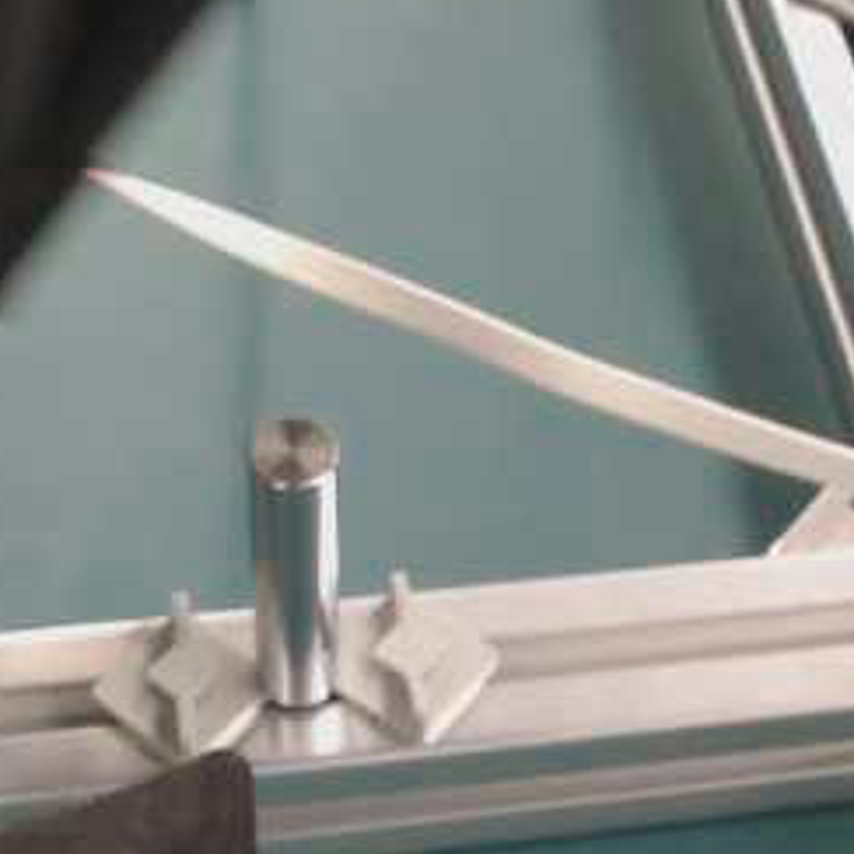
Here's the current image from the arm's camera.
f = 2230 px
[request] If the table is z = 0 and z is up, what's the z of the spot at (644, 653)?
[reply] 26 mm
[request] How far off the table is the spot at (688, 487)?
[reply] 0 mm
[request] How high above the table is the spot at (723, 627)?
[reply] 27 mm
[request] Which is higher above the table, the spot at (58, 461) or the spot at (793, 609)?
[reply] The spot at (793, 609)
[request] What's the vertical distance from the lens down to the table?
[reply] 303 mm
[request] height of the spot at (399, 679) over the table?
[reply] 34 mm
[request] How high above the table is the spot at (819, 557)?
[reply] 30 mm
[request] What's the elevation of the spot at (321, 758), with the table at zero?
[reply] 30 mm
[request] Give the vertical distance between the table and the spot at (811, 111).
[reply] 26 mm
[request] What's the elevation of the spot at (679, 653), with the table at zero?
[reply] 26 mm
